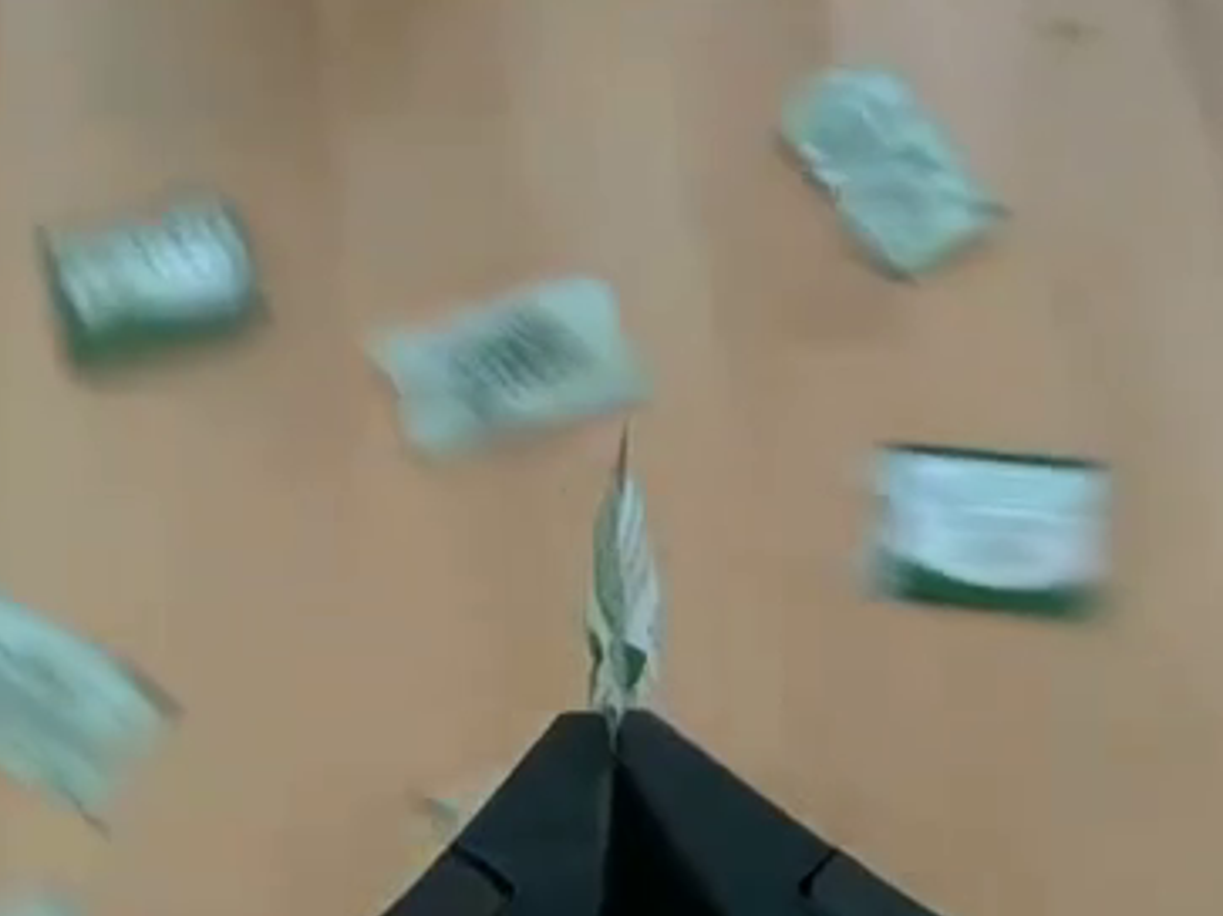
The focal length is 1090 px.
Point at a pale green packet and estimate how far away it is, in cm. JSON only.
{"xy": [520, 365], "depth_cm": 28.1}
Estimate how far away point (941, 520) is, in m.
0.269
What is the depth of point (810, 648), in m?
0.263
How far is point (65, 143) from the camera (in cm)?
30.1
